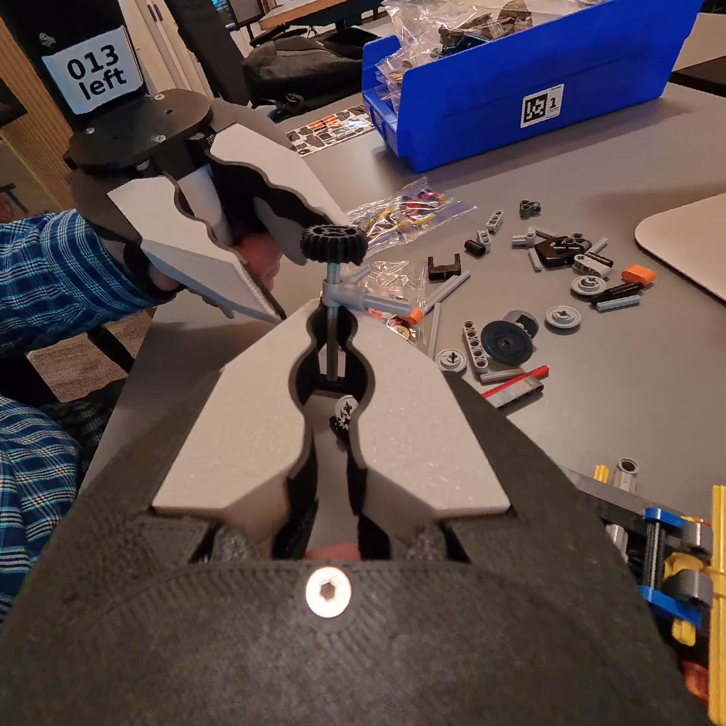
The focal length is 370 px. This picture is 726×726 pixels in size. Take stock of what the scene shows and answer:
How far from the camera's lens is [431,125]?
1.207ft

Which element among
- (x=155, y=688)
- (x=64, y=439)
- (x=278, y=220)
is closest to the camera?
(x=155, y=688)

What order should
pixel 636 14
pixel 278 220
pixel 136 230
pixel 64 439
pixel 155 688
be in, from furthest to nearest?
pixel 636 14
pixel 64 439
pixel 278 220
pixel 136 230
pixel 155 688

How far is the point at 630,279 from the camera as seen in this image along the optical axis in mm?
245

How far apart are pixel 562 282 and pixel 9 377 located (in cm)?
58.6

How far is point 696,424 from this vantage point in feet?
0.608

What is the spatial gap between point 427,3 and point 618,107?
23.0 cm

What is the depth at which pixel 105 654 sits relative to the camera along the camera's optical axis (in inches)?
1.74

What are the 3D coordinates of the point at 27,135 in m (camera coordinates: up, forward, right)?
(0.359, 0.513, -0.527)

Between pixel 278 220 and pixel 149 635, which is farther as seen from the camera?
pixel 278 220

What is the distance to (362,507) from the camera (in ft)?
0.258

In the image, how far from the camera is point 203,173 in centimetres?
18.0

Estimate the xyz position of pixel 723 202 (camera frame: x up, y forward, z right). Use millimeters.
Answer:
(113, 271, 248)

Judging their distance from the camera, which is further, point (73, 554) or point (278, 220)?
point (278, 220)

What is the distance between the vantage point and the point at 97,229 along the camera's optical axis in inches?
5.66

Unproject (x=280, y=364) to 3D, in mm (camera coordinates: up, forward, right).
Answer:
(0, 95, -22)

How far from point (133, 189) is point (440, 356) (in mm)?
183

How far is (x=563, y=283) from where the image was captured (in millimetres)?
259

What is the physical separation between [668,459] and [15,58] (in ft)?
2.701

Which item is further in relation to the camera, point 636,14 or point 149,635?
point 636,14

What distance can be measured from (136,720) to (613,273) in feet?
0.990

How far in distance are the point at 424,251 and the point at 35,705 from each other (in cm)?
31.7

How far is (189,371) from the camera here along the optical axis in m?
0.278
